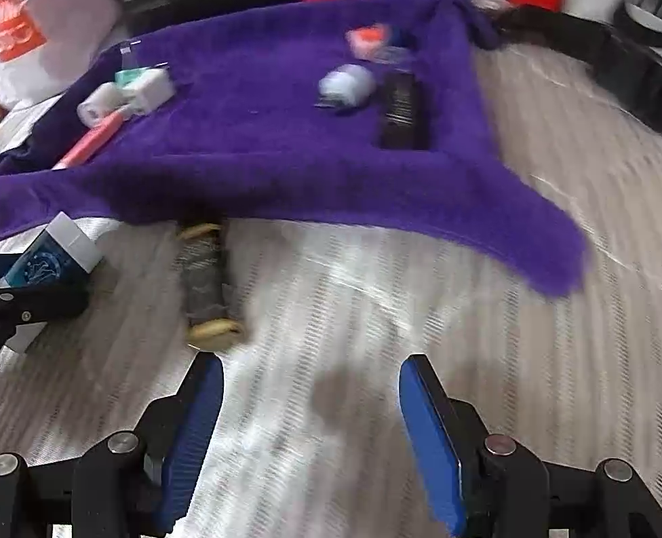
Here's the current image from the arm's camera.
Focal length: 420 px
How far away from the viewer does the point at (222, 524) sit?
0.122m

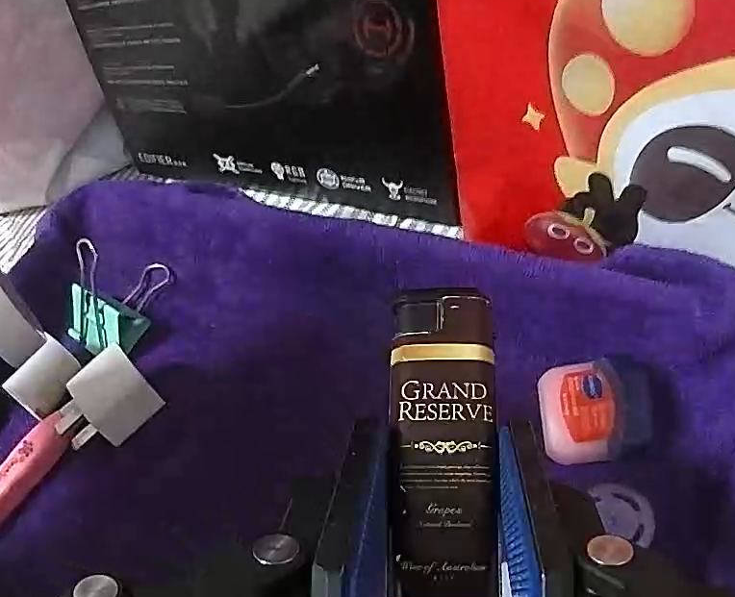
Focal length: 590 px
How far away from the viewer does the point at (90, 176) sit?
0.349m

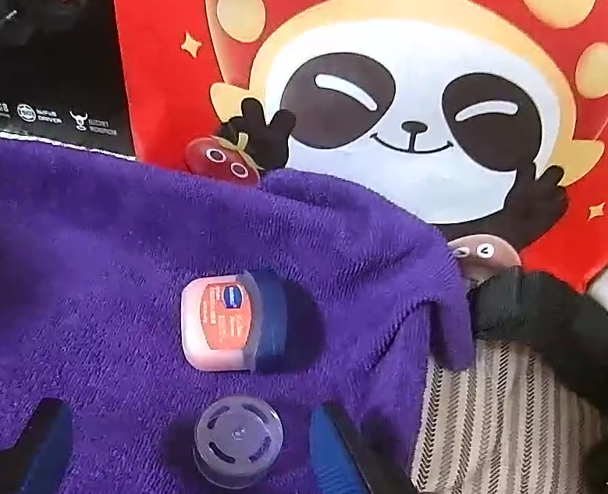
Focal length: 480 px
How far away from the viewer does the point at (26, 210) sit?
0.181m

